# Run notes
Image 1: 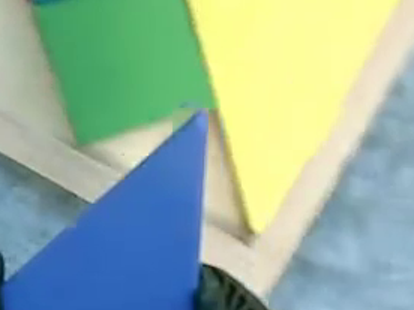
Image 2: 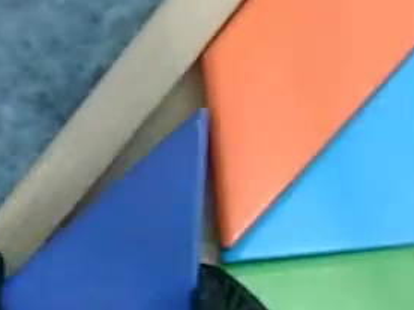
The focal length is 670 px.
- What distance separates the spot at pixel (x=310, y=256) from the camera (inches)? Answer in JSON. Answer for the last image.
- {"estimate_in": 4.7}
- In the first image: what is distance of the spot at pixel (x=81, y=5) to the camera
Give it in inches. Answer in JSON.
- {"estimate_in": 6.3}
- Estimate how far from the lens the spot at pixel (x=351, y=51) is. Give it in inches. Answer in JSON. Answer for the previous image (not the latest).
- {"estimate_in": 6.7}
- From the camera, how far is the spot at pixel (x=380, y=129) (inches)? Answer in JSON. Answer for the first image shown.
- {"estimate_in": 7.1}
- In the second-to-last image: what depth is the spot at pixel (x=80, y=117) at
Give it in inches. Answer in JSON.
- {"estimate_in": 6.4}
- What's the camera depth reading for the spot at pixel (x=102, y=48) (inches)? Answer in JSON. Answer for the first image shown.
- {"estimate_in": 6.4}
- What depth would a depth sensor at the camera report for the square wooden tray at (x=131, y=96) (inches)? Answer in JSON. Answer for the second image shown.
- {"estimate_in": 4.3}
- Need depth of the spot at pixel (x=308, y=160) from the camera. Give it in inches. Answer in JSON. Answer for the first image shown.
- {"estimate_in": 6.8}
